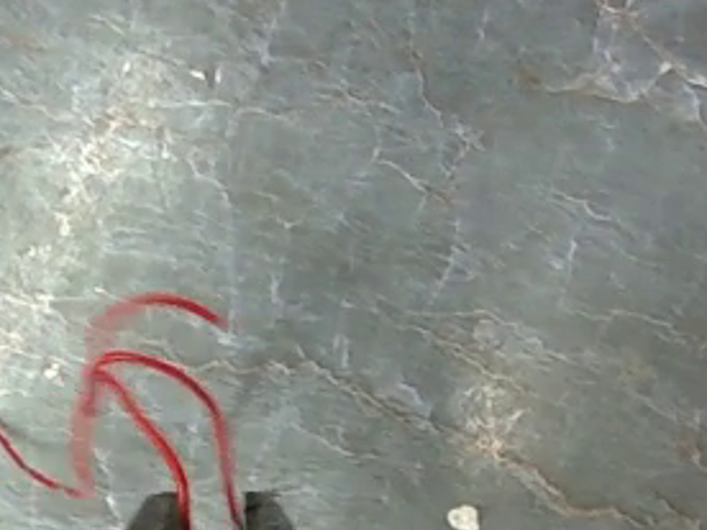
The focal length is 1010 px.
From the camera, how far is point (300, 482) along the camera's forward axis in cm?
22.1

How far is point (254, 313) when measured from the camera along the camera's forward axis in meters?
0.22

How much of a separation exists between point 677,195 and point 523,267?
3.3 cm

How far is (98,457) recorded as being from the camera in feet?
0.73

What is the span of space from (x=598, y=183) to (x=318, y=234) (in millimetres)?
58

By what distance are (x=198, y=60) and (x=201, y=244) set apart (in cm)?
3.9

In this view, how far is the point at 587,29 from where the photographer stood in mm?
215

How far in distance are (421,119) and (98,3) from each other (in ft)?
0.24

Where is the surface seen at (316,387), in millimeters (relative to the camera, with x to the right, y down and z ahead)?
(-8, 27, 220)

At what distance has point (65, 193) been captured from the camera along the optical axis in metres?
0.22

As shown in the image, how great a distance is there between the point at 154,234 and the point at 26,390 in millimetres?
47

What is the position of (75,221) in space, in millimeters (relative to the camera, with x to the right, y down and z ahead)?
(-62, -10, 220)

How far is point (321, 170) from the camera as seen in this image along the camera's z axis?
0.22m

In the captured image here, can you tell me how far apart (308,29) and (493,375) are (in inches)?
3.24

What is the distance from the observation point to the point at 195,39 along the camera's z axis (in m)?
0.22

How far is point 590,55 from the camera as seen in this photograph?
0.705ft

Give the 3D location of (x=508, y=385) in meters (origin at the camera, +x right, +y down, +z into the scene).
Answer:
(0.033, 0.026, 0.218)

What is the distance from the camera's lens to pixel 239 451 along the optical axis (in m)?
0.22
